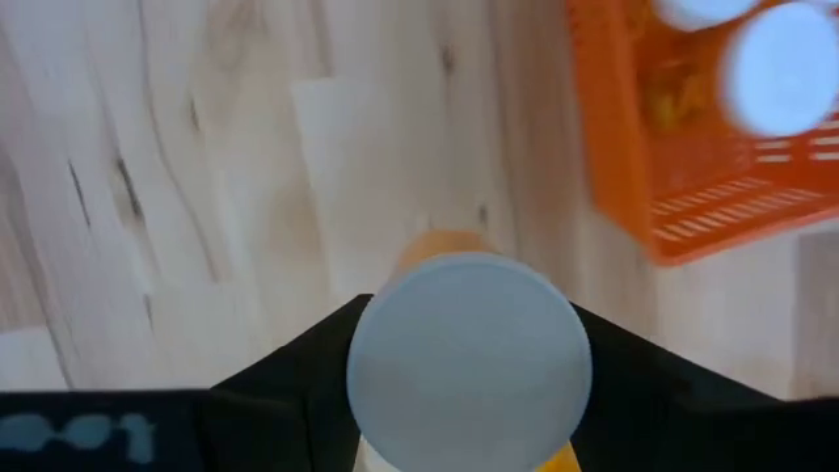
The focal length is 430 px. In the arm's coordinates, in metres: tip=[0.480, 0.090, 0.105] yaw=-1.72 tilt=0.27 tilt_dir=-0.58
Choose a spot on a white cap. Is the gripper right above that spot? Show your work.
White cap: at (468, 361)
Spot straight below the gripper: (461, 314)
Error right in the image ≈ -0.005 m
Error up in the image ≈ 0.001 m
Image right, in the arm's axes = (cos(yaw), sin(yaw)) = (cos(-1.72), sin(-1.72)) = (-0.149, -0.989)
Image up, in the arm's axes = (-sin(yaw), cos(yaw)) = (0.989, -0.149)
Move = error right × image right + error up × image up = -0.005 × (-0.149, -0.989) + 0.001 × (0.989, -0.149) = (0.002, 0.005) m
Target = tip + move = (0.480, 0.090) + (0.002, 0.005) = (0.482, 0.095) m
Length of the move = √(0.002² + 0.005²) = 0.005 m
Lined up (within 0.02 m)? 0.005 < 0.02, so yes
